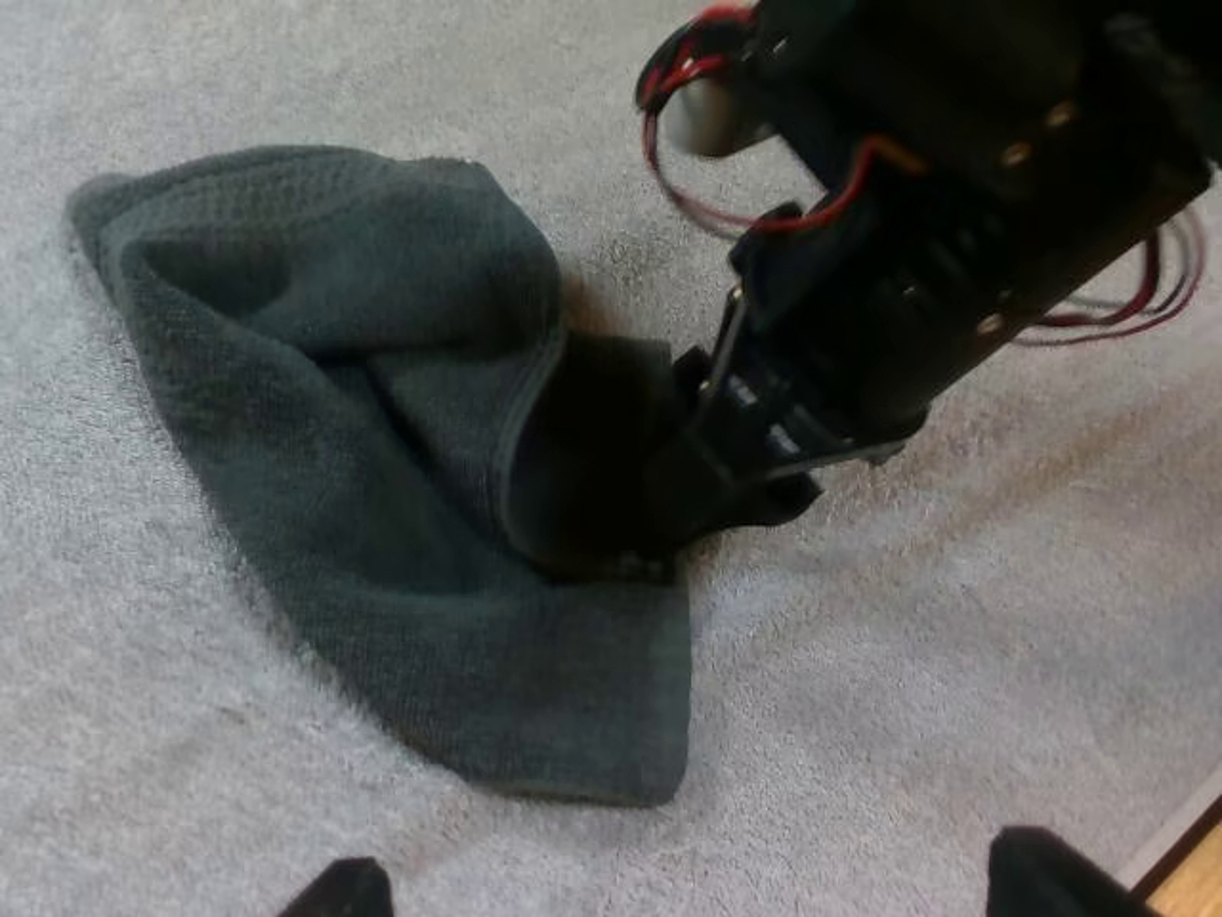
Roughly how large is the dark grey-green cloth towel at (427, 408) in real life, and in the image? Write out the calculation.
True size ≈ 24.3 cm
Edges: (281, 150), (652, 803)
Size in the image = √((652 − 281)² + (803 − 150)²) = 751 px
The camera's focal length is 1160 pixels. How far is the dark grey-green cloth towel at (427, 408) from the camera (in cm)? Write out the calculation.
Depth = focal length × true size ÷ size in the image = 1160 × 24.3 ÷ 751 = 37.5 cm
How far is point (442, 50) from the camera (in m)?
0.483
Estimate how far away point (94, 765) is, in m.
0.323
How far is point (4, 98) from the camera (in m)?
0.420
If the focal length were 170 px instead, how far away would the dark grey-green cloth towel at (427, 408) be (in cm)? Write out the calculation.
Depth = focal length × true size ÷ size in the image = 170 × 24.3 ÷ 751 = 5.5 cm
